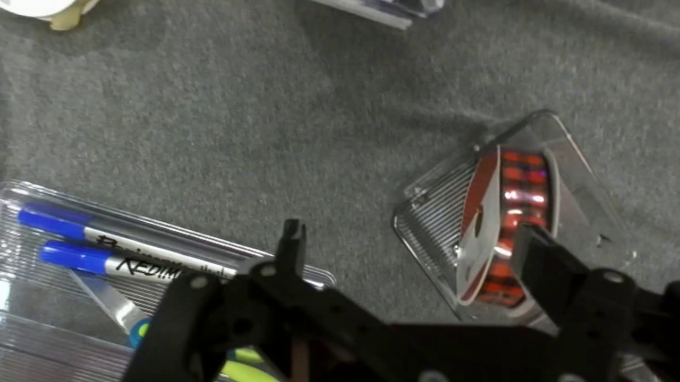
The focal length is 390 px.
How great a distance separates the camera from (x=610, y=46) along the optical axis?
255 mm

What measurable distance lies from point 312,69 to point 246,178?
0.293ft

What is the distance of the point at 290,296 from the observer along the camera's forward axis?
0.328 ft

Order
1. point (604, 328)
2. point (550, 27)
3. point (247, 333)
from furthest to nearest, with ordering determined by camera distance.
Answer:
point (550, 27), point (247, 333), point (604, 328)

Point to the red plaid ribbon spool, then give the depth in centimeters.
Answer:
(524, 212), 18.3 centimeters

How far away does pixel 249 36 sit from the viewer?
0.258 meters

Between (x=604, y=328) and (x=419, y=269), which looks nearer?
(x=604, y=328)

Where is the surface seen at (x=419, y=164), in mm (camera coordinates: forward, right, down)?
(274, 56, -20)

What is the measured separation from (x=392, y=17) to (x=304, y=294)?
154 mm

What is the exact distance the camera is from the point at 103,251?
274 millimetres

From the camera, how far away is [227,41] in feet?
0.851

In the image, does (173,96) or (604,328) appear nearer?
(604,328)

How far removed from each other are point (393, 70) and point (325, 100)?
5.0 cm

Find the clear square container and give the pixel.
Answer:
(433, 204)

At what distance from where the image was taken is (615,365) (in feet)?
0.239

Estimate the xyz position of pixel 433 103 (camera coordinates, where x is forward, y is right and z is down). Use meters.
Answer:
(0.265, 0.063, -0.061)

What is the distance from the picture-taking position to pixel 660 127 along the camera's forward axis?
0.266 meters

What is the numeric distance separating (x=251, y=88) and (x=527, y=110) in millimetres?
189

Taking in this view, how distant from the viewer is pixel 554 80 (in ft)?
0.854
